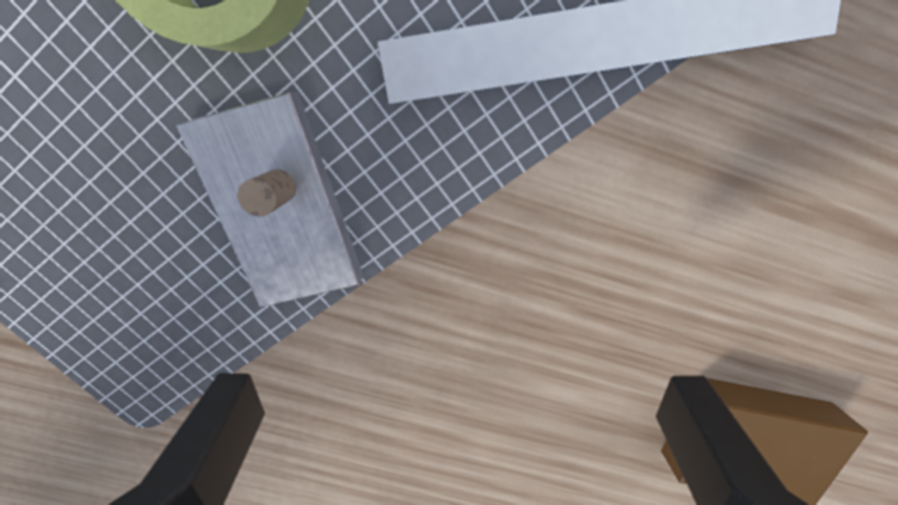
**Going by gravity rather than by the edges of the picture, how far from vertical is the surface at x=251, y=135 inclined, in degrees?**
Around 90°.

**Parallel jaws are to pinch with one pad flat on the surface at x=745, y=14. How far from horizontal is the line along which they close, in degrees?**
Around 90°.

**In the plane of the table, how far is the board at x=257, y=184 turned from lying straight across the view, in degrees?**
Around 76°.

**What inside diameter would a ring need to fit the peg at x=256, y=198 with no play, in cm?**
Around 1 cm.

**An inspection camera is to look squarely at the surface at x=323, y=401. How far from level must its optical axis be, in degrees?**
Around 90°.

